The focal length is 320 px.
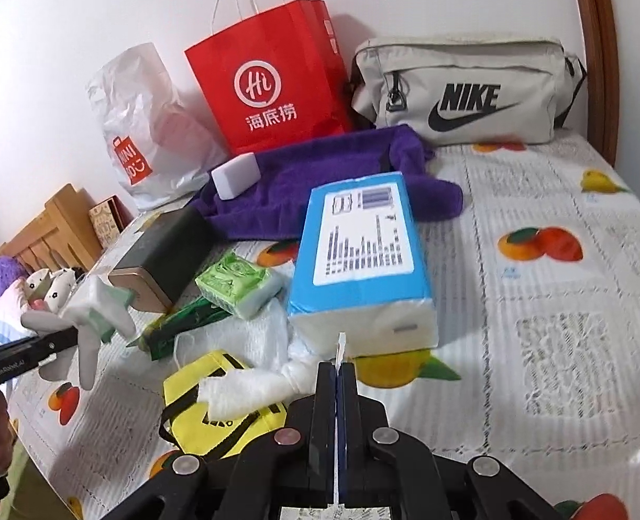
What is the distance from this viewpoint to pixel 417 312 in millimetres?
181

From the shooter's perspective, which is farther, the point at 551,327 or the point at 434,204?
the point at 434,204

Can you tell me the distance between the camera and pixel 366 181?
28.5 cm

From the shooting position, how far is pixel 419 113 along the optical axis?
1.392 ft

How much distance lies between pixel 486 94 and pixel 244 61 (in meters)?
0.37

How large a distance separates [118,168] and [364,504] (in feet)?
2.38

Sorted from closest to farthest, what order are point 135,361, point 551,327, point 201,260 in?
point 551,327 → point 135,361 → point 201,260

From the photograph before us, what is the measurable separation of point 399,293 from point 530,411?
0.361ft

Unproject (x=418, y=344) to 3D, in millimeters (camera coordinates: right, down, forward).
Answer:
(66, 57, 205)

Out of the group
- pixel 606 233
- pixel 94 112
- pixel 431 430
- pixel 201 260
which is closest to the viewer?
pixel 431 430

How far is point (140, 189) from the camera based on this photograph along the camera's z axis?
1.927ft

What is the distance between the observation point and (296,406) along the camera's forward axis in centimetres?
9.4

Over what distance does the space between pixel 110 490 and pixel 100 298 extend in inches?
6.98

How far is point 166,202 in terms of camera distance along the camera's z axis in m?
0.61

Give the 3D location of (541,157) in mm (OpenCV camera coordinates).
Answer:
(304, -151, 355)

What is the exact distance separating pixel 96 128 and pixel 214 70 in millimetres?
541

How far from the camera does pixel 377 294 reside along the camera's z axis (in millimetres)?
185

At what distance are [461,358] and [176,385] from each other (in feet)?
0.67

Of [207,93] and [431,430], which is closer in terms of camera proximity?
[431,430]

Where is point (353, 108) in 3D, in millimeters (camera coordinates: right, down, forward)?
(53, -252, 489)

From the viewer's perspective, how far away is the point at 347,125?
0.51m

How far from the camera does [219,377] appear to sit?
20.2 centimetres

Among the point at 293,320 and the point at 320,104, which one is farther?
the point at 320,104
